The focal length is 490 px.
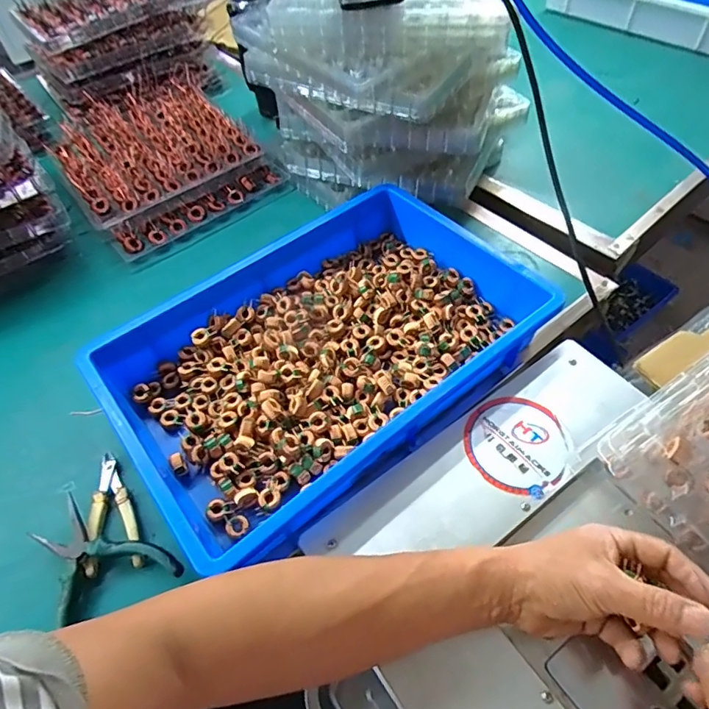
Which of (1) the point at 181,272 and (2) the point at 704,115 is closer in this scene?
(1) the point at 181,272

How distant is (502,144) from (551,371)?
459mm

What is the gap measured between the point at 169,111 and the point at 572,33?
877 mm

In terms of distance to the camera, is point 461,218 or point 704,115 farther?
point 704,115

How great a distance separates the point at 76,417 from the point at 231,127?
1.674ft

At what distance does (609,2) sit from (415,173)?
0.725 m

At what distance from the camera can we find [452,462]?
452 mm

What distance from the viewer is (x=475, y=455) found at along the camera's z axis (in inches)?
17.98

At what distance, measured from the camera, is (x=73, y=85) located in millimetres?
815

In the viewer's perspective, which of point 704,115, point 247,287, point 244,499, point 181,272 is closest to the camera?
point 244,499

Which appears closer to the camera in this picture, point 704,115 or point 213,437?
point 213,437

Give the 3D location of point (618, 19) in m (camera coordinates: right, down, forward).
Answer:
(0.544, -0.691, 1.015)

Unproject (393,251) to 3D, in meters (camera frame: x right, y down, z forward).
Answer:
(0.052, -0.137, 0.651)

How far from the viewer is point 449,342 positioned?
0.551 metres

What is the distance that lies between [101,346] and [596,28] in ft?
3.768

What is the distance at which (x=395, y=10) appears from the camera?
0.561m

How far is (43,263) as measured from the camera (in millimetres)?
668

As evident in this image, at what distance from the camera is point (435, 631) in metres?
0.354

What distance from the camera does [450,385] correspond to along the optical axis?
1.497 feet

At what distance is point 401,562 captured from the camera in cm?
35.5

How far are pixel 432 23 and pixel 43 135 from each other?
2.235ft

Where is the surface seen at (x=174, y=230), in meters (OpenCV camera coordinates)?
(-0.267, -0.184, 0.730)

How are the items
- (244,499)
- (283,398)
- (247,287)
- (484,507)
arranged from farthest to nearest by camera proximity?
(247,287)
(283,398)
(244,499)
(484,507)
